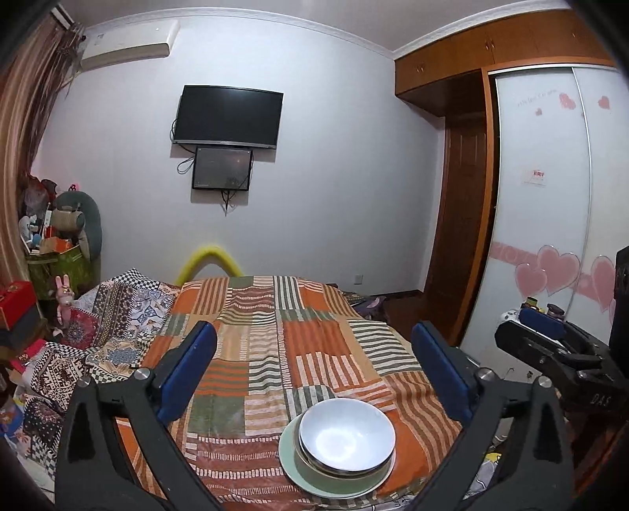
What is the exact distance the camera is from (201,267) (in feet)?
5.256

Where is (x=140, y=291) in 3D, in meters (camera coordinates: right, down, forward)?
(-0.771, 0.163, 0.854)

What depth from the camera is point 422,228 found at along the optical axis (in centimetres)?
234.4

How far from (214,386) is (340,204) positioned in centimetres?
169.2

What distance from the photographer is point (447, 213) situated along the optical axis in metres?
2.142

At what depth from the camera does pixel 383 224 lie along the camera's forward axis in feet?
6.979

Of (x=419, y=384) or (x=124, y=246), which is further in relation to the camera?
(x=124, y=246)

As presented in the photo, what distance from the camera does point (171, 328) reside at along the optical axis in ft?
2.215

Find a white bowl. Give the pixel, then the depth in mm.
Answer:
[346,434], 311 mm

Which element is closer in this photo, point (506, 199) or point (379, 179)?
point (506, 199)

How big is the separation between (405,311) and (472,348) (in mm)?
977

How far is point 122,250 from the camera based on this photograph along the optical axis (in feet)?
4.402

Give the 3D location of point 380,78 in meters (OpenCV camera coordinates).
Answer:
(0.604, -1.633, 1.747)

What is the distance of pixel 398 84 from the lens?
1.774 metres

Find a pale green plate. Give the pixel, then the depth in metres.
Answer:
[289, 456], 0.278 metres

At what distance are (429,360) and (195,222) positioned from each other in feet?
5.603

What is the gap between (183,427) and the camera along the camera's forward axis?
0.304 m

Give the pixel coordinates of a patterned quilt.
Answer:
(98, 334)

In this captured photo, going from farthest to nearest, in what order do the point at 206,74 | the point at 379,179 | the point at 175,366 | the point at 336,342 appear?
the point at 379,179 → the point at 206,74 → the point at 336,342 → the point at 175,366

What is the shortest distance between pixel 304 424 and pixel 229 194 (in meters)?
1.561

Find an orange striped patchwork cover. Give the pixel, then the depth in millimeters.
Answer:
[274,334], 625 millimeters
